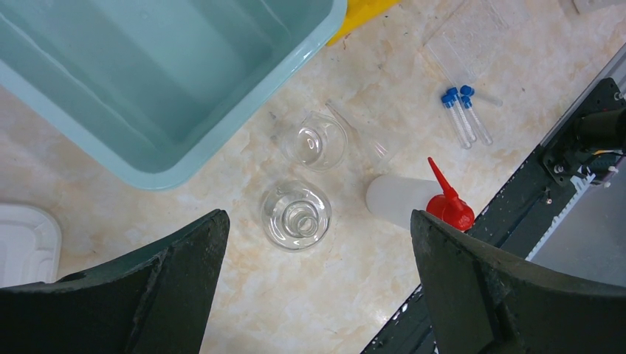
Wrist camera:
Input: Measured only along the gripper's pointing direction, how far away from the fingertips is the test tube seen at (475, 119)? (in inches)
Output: The test tube seen at (475, 119): 11.0 in.
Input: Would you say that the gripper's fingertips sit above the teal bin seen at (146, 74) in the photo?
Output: No.
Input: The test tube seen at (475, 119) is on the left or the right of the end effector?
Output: Right, that's it.
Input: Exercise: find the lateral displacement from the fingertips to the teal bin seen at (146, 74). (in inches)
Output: 7.0 in to the left, roughly.
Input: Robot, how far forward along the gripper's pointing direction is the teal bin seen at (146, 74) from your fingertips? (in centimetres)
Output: About 21.3 cm along the axis.
